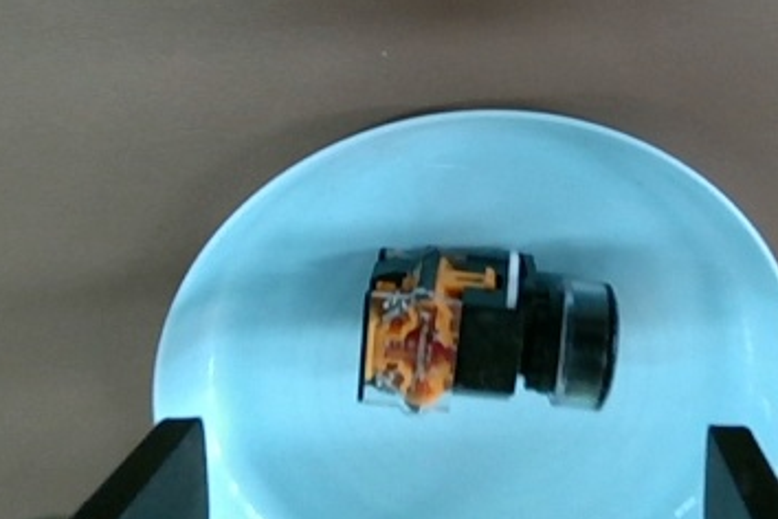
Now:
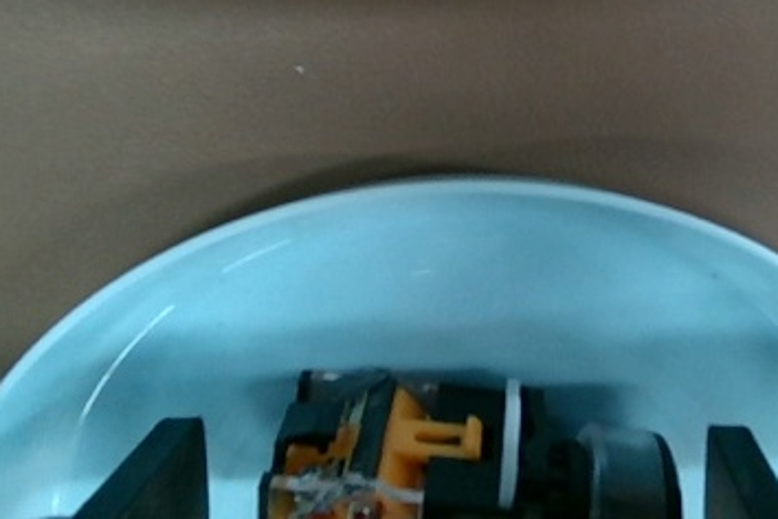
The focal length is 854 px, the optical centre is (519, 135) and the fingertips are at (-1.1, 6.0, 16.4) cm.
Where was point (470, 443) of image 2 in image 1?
[488, 281]
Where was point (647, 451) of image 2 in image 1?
[599, 294]
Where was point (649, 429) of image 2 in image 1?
[601, 280]
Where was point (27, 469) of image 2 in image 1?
[208, 316]
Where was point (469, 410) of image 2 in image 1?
[487, 263]
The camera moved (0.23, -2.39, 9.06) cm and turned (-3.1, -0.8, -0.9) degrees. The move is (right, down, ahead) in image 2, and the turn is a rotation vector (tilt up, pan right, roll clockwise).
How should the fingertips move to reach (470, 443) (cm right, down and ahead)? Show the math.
In image 1: (488, 281)
Lens distortion: small
Corrected for the turn = (488, 281) rotated by (3.1, 0.8, 0.9) degrees = (498, 233)
Disparity in y = 233 - 443 = -210 px
Pixels from centre = 233 - 135 = 98 px
Depth = (focal length * move down - pixels from centre * move ahead) / disparity = (854 * (-2.39) - 98 * 9.06) / (-210) = (-2041.06 - 887.88) / (-210) = -2928.94 / (-210) = 13.9 cm
Right of the camera = (x - centre x) * depth / focal length = (470 - 519) * 13.9 / 854 = -0.8 cm
Down from the camera = (y - centre y) * depth / focal length = (443 - 135) * 13.9 / 854 = 5.0 cm
Offset = (right, down, depth) - fingertips = (-0.8, 5.0, 13.9) - (-1.1, 6.0, 16.4) = (0.3, -1.0, -2.5) cm
Between the fingers? maybe
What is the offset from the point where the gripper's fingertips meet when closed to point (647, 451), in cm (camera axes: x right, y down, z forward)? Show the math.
In image 1: (599, 294)
Lens distortion: small
Corrected for the turn = (599, 294) rotated by (3.1, 0.8, 0.9) degrees = (608, 248)
Disparity in y = 248 - 451 = -203 px
Pixels from centre = 248 - 135 = 113 px
Depth = (focal length * move down - pixels from centre * move ahead) / disparity = (854 * (-2.39) - 113 * 9.06) / (-203) = (-2041.06 - 1023.78) / (-203) = -3064.84 / (-203) = 15.1 cm
Right of the camera = (x - centre x) * depth / focal length = (647 - 519) * 15.1 / 854 = 2.3 cm
Down from the camera = (y - centre y) * depth / focal length = (451 - 135) * 15.1 / 854 = 5.6 cm
Offset = (right, down, depth) - fingertips = (2.3, 5.6, 15.1) - (-1.1, 6.0, 16.4) = (3.4, -0.4, -1.3) cm
Between the fingers? maybe
